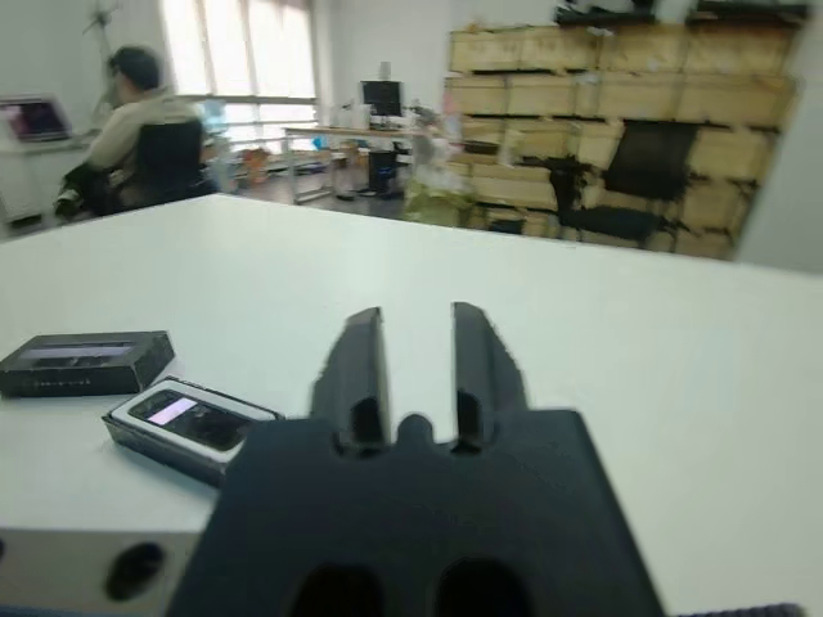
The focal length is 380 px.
the monitor near (x=381, y=95) width estimate (meters): 0.37
